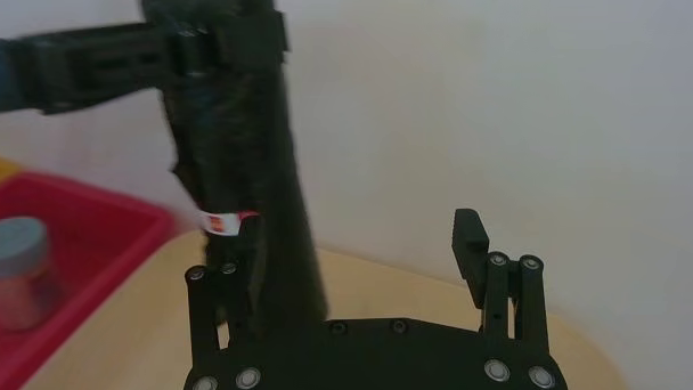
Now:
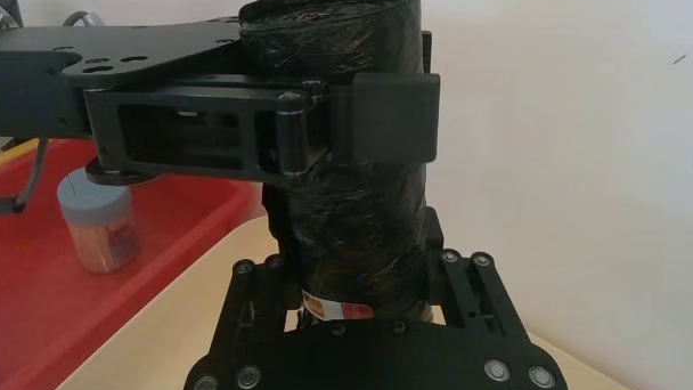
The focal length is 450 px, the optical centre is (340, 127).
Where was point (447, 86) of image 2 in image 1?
[320, 79]
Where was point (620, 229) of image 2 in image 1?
[471, 163]
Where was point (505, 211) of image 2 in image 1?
[388, 174]
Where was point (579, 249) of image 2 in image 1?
[448, 189]
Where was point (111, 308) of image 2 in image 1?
[44, 338]
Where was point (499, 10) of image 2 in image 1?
[345, 11]
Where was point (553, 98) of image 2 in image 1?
[398, 71]
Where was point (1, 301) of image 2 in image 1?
out of view
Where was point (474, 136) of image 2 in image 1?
[350, 116]
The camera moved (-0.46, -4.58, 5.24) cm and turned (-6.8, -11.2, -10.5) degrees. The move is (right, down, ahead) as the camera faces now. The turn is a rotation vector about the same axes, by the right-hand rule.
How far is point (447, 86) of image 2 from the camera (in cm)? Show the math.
Match in image 1: (320, 79)
Lens distortion: small
Corrected for the turn = (320, 79) rotated by (6.8, 11.2, 10.5) degrees = (423, 28)
Parallax in y = 28 − 86 = -58 px
Pixels from centre = 28 − 127 = -99 px
Depth = (focal length × move down − pixels from centre × move ahead) ÷ parallax = (450 × (-4.58) − (-99) × 5.24) ÷ (-58) = (-2061 − (-518.76)) ÷ (-58) = -1542.24 ÷ (-58) = 26.6 cm
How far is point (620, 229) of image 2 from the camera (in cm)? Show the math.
Match in image 1: (471, 163)
Lens distortion: small
Corrected for the turn = (471, 163) rotated by (6.8, 11.2, 10.5) degrees = (567, 144)
Parallax in y = 144 − 229 = -85 px
Pixels from centre = 144 − 127 = 17 px
Depth = (focal length × move down − pixels from centre × move ahead) ÷ parallax = (450 × (-4.58) − 17 × 5.24) ÷ (-85) = (-2061 − 89.08) ÷ (-85) = -2150.08 ÷ (-85) = 25.3 cm
